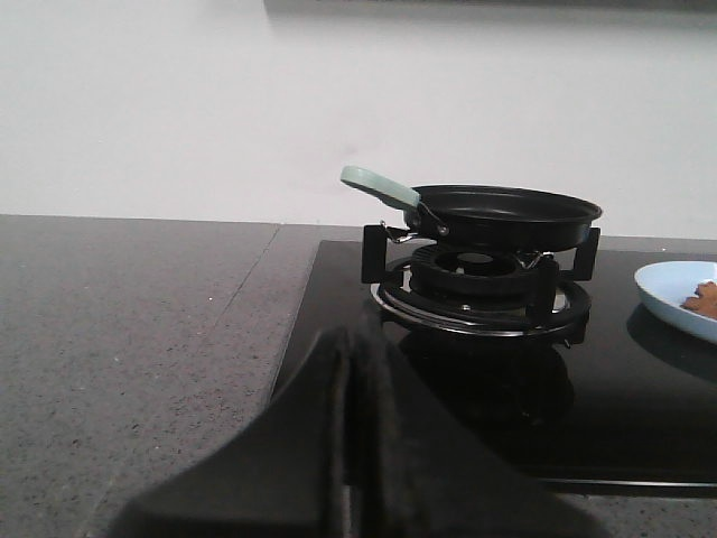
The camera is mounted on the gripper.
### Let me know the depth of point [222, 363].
361 millimetres.

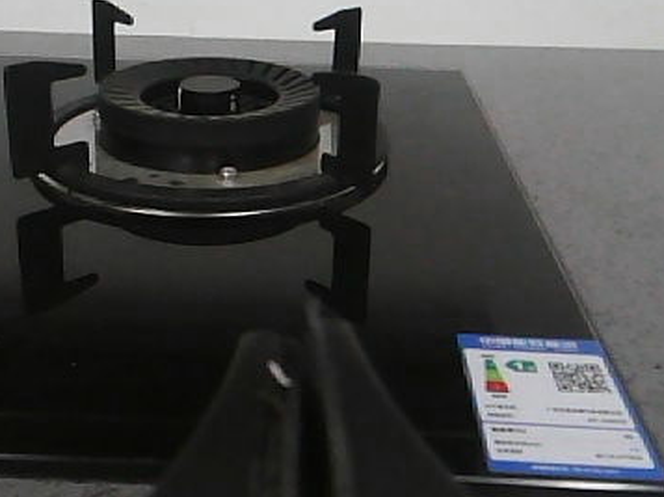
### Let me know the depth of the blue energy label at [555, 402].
277 millimetres.

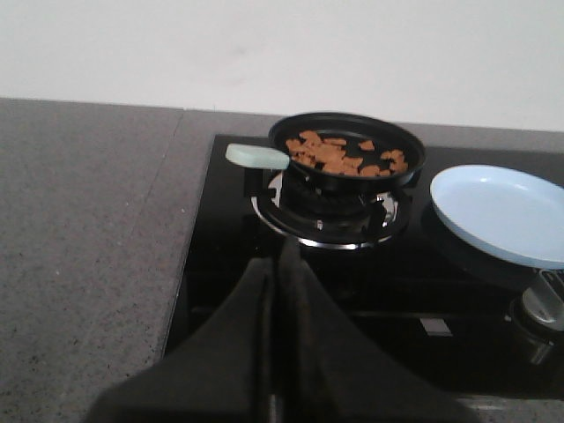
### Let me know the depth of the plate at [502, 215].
511 millimetres.

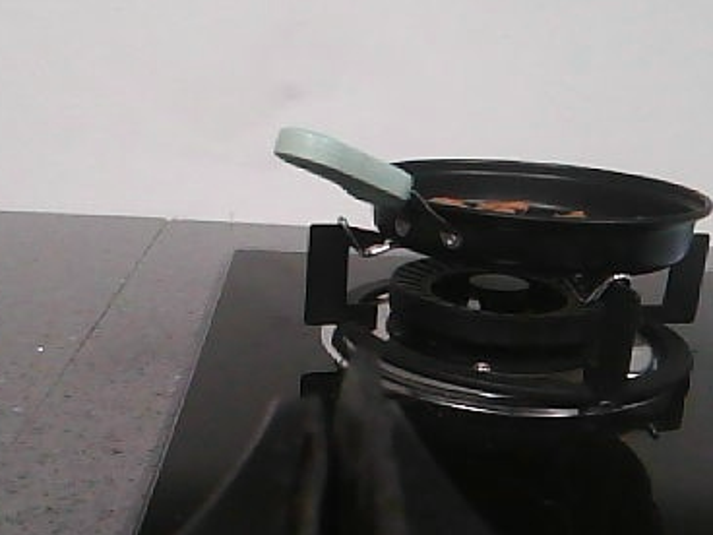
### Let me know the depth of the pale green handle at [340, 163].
348 millimetres.

